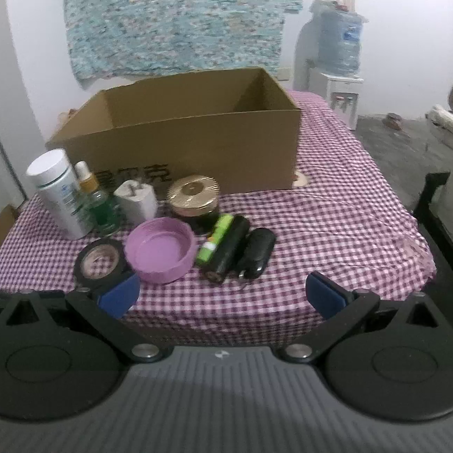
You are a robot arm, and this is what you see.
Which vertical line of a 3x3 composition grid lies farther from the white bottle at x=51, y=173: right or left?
right

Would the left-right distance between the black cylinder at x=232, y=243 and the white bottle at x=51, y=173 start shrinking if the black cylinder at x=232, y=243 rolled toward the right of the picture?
no

